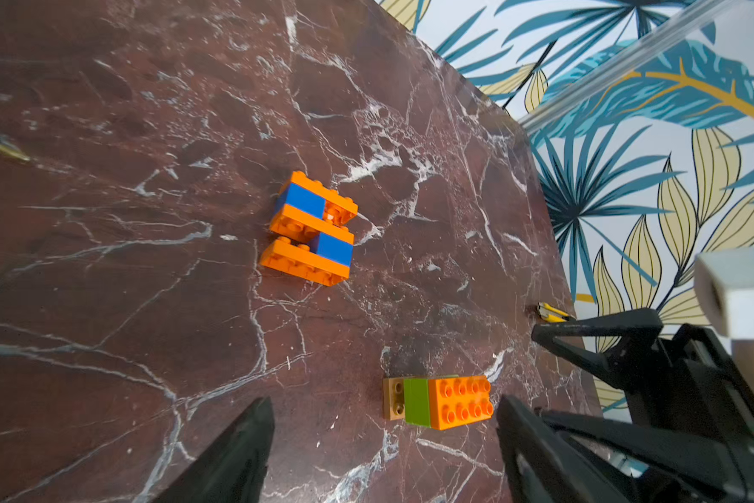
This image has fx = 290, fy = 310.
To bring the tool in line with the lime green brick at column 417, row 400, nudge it right.
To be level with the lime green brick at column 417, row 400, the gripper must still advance 0.090 metres.
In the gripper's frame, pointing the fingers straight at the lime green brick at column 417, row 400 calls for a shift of 0.027 metres to the right and 0.119 metres down.
